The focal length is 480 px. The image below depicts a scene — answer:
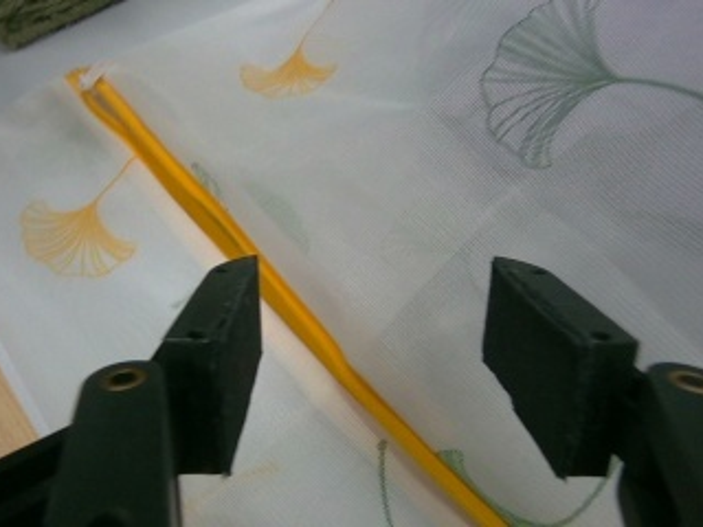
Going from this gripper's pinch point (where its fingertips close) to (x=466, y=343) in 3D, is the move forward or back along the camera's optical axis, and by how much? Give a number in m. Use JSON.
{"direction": "forward", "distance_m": 0.045}

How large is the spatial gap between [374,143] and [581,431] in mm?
158

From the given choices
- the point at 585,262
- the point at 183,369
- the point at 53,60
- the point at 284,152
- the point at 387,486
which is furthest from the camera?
the point at 53,60

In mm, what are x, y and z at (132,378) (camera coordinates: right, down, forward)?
(-31, 16, 65)

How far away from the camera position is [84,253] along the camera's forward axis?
0.585 feet

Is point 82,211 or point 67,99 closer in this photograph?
point 82,211

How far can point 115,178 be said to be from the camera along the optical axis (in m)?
0.197

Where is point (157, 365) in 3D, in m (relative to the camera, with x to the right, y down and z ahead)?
(-0.028, 0.015, 0.067)

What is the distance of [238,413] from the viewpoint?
7.8 cm

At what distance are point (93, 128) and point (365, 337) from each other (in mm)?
160

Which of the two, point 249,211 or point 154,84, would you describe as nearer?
point 249,211

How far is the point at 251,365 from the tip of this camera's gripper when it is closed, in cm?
3.6

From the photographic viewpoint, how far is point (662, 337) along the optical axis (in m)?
0.159

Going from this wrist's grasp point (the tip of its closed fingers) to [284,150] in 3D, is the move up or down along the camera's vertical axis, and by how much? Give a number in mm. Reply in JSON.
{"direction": "up", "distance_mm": 55}

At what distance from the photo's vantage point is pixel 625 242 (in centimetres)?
18.0

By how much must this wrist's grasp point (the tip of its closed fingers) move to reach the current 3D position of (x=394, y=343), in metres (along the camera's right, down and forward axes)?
(0.010, 0.020, 0.045)

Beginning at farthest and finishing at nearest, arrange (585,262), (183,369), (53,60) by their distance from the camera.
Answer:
(53,60) → (585,262) → (183,369)

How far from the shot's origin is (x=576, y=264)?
17.5cm

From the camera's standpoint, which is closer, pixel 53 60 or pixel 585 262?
pixel 585 262

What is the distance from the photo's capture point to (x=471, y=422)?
0.473ft

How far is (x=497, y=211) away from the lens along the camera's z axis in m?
0.187

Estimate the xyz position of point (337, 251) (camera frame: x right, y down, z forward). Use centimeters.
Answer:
(-0.5, -0.4, 17.7)

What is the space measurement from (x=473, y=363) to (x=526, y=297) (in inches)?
3.06

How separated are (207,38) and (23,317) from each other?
0.551 feet

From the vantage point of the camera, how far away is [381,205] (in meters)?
0.188

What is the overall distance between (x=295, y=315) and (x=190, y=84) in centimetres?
13.7
